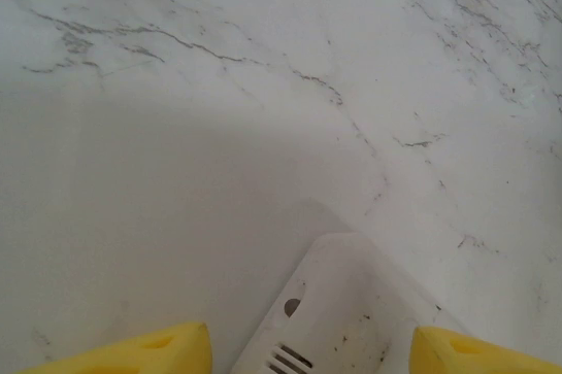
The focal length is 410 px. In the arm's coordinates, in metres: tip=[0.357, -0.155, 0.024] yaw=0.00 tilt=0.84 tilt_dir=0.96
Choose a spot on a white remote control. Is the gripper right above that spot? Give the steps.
White remote control: pixel (335, 361)
Where the gripper would land: (312, 345)
Error right in the image ≈ 0.005 m
Error up in the image ≈ -0.003 m
Image right, in the arm's axes = (cos(yaw), sin(yaw)) = (cos(0.00), sin(0.00)) = (1.000, 0.000)
Image up, in the arm's axes = (-sin(yaw), cos(yaw)) = (0.000, 1.000)
Move = error right × image right + error up × image up = 0.005 × (1.000, 0.000) + (-0.003) × (0.000, 1.000) = (0.005, -0.003) m
Goal = tip + move = (0.357, -0.155) + (0.005, -0.003) = (0.362, -0.158) m
Length of the move = √(0.005² + (-0.003)²) = 0.006 m
Lined up (within 0.02 m)? 0.006 < 0.02, so yes
